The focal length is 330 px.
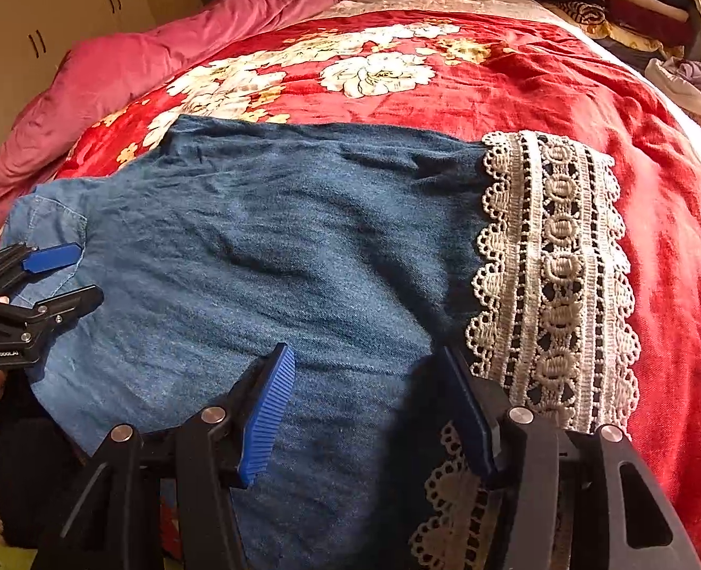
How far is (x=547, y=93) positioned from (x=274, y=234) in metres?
0.221

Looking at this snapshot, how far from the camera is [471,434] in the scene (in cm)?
7.4

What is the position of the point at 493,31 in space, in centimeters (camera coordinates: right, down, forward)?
(21.1, -37.8, 34.2)

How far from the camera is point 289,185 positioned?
0.517ft

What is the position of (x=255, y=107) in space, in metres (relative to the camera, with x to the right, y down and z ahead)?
(-0.086, -0.157, 0.251)

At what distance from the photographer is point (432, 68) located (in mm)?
255

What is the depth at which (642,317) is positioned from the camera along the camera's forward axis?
9.1 centimetres

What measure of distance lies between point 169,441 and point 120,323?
0.105m

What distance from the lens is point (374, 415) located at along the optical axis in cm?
9.9

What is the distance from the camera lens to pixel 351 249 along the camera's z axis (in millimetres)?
131

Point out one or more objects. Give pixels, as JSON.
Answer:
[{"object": "red floral blanket", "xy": [635, 108]}, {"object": "wide cream lace hem", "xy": [556, 273]}]

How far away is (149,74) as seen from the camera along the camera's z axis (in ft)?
1.547

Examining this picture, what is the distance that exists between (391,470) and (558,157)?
0.476ft

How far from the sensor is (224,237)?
150 millimetres

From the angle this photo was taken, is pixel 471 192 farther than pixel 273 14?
No

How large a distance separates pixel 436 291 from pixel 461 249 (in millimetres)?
20

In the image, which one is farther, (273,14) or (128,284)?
(273,14)

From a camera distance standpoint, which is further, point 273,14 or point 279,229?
point 273,14
